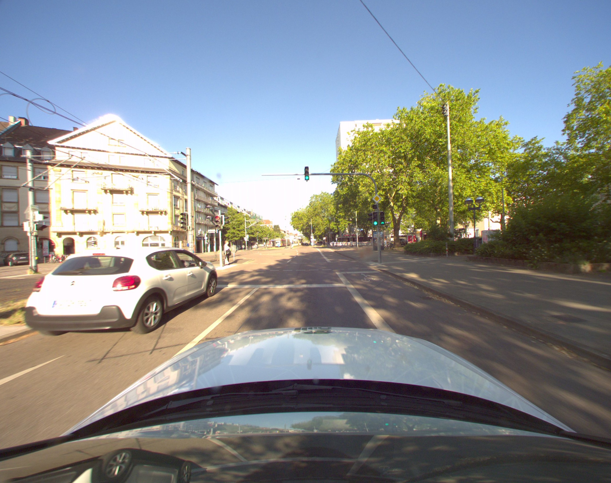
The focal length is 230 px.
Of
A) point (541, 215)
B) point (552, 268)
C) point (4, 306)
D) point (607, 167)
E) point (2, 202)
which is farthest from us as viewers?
point (2, 202)

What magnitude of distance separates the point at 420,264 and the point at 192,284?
11.1 metres

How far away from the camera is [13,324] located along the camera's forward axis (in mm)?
4180

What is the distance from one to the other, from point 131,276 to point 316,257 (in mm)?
19426

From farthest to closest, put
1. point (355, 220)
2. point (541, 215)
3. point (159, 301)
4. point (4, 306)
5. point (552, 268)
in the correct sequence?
point (355, 220)
point (541, 215)
point (552, 268)
point (4, 306)
point (159, 301)

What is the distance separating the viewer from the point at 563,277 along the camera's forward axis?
684 cm

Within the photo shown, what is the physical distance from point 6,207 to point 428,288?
5652 centimetres

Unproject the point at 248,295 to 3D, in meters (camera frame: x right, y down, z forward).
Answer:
(-1.79, 1.58, 6.61)

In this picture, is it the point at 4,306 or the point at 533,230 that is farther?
the point at 533,230

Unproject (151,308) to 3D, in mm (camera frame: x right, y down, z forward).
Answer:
(-2754, 1165, 3970)

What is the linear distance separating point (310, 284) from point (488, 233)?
10378 mm

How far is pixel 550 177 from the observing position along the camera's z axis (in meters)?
38.7

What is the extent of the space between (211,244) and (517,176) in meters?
73.7

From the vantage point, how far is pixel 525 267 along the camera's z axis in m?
8.95

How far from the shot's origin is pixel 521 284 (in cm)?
633

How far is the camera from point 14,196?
34.8 m

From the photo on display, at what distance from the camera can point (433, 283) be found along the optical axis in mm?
7193

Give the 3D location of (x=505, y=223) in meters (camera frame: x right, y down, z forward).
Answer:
(8.50, -0.73, 9.92)

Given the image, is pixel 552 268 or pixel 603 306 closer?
pixel 603 306

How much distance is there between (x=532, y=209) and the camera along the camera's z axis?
8.28 meters

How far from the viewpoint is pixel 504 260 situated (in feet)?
32.5

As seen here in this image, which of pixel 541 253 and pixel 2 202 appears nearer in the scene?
pixel 541 253

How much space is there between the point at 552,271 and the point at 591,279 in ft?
5.02
